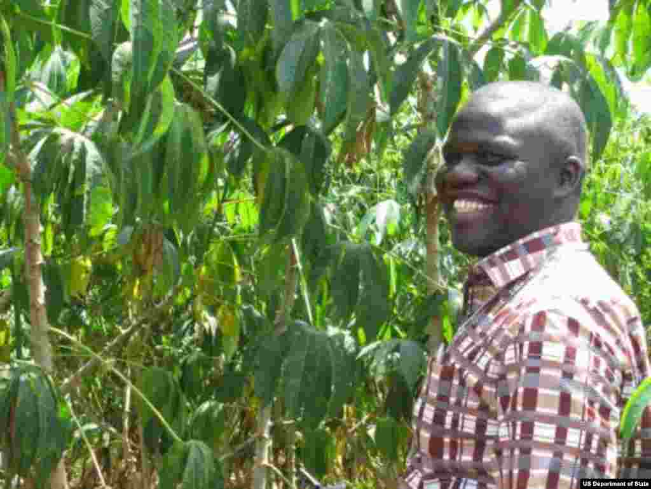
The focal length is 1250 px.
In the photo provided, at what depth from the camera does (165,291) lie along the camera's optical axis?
7.90 ft

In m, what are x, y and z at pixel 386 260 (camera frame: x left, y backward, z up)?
(-0.14, -2.90, -0.04)

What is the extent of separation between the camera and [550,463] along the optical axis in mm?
1121

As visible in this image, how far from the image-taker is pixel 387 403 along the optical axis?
2688 millimetres

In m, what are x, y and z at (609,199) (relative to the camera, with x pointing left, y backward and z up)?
(-1.20, -5.27, 0.19)

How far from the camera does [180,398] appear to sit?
2568mm

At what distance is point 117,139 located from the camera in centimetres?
211

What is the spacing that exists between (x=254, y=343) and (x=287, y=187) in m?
0.53

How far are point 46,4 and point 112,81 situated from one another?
1.08ft

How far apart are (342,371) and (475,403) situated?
3.75 ft

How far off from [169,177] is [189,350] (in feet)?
6.08

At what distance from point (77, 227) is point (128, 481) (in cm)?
228

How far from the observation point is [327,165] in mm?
2537

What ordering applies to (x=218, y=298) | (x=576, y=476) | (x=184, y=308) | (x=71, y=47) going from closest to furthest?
(x=576, y=476)
(x=71, y=47)
(x=218, y=298)
(x=184, y=308)

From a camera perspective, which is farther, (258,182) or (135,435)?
(135,435)

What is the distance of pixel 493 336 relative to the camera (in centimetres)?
122

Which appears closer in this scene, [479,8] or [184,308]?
[479,8]

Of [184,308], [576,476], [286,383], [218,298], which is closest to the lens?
[576,476]

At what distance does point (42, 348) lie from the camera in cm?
204

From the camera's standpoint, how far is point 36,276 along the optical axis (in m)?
2.02

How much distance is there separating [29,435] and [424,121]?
1.04 metres

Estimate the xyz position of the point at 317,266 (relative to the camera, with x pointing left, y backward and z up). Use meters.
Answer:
(0.02, -2.43, -0.04)

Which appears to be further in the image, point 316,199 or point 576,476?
point 316,199
